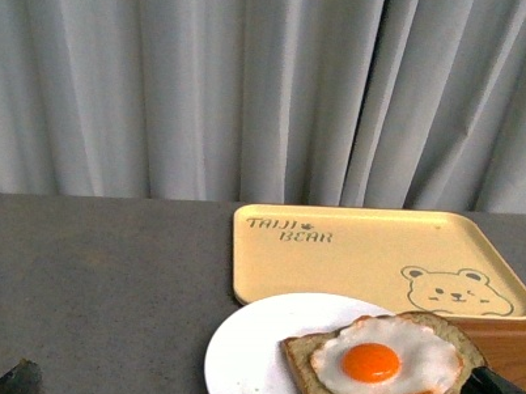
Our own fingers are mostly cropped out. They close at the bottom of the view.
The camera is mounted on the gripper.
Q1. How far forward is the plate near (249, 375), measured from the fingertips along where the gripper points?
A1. Estimated 247mm.

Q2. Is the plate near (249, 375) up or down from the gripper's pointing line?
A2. Move down.

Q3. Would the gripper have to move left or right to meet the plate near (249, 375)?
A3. Right, judging by the image.

